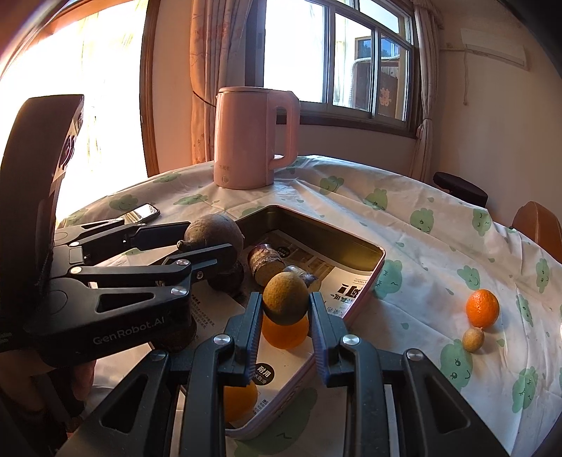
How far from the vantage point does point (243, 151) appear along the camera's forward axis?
15.46 inches

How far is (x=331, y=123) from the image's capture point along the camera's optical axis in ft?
4.129

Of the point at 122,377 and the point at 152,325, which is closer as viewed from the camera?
the point at 152,325

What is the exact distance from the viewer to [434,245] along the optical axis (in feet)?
0.901

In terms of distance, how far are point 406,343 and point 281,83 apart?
1.401 meters

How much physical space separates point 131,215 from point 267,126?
309mm

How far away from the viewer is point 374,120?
1486mm

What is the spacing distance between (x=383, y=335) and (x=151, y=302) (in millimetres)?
176

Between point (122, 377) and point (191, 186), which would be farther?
point (191, 186)

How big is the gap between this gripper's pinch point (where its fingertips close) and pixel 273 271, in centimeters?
6.7

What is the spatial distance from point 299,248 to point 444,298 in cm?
18.6

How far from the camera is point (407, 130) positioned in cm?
168.1

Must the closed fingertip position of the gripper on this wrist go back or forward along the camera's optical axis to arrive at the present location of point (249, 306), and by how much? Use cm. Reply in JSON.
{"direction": "back", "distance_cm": 2.8}

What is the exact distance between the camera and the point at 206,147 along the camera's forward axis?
34.94 inches

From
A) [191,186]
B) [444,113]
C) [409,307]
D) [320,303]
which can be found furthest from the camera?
[444,113]

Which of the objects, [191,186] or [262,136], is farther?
[191,186]

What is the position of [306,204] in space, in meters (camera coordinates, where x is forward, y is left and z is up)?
(0.373, -0.041, 0.067)

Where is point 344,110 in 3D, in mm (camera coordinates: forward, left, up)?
(1316, -446, 959)

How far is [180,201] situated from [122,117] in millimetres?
841

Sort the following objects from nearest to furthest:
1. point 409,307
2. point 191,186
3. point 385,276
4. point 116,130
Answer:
point 409,307 < point 385,276 < point 191,186 < point 116,130

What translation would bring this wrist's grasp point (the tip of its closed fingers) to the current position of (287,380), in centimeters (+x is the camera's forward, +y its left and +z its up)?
(0.0, -0.1, -6.1)

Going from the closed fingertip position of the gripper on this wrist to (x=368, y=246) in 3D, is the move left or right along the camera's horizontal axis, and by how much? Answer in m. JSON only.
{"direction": "right", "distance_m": 0.083}

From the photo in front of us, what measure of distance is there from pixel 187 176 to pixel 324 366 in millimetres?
480

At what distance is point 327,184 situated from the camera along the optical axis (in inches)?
15.84

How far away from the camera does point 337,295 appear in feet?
0.653

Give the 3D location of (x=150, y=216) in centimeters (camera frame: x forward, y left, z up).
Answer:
(31.6, 22.7, 4.5)

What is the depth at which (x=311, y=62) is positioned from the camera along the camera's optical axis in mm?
1050
